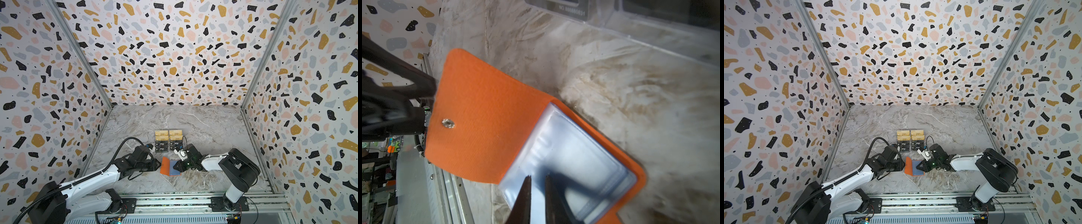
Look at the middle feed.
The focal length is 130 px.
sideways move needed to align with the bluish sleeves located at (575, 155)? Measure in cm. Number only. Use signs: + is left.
-2.5
